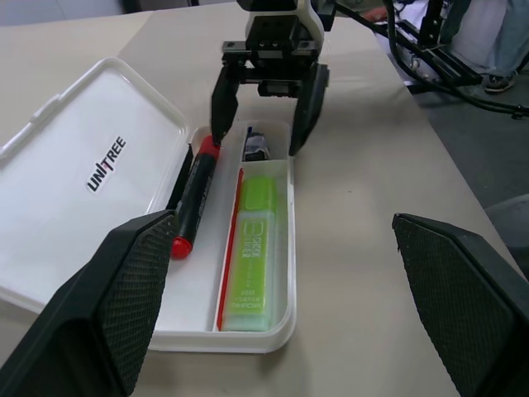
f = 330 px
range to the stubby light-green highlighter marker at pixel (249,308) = 17 cm
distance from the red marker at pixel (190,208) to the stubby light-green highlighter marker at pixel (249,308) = 8 cm
